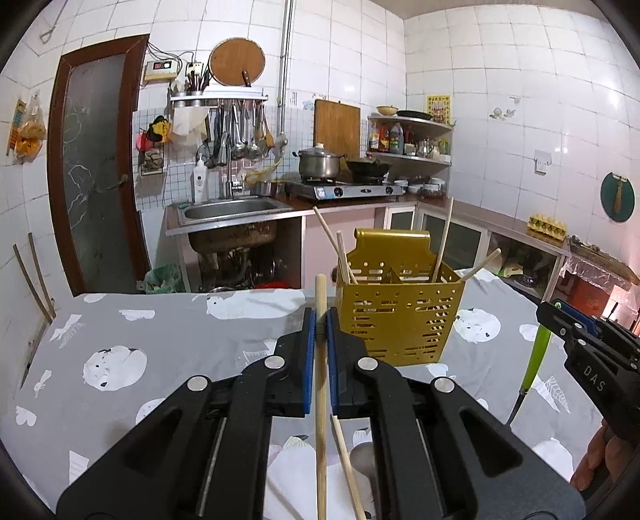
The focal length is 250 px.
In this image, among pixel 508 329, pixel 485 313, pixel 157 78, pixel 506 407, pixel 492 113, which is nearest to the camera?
pixel 506 407

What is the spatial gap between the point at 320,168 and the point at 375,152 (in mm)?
819

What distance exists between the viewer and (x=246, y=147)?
130.8 centimetres

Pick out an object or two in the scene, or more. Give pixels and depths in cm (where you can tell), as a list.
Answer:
- table (168, 328): 33.3 cm
- chopstick (320, 420)

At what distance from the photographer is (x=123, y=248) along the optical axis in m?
1.16

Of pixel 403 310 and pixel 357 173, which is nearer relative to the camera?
pixel 403 310

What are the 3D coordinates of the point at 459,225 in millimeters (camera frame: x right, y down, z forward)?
(874, -187, 1370)

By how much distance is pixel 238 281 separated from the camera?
134.7 centimetres

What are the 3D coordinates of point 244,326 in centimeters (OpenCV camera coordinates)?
(-11.8, 11.1, 36.3)

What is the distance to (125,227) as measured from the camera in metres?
1.13

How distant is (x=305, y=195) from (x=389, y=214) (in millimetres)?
555

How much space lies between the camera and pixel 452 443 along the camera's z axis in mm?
38

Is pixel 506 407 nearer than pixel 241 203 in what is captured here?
Yes

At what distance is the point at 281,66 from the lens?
1.29m

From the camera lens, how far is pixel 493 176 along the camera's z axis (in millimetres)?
1541

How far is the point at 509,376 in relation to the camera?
0.25m

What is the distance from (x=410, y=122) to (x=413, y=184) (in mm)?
553

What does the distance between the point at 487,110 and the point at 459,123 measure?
293 millimetres
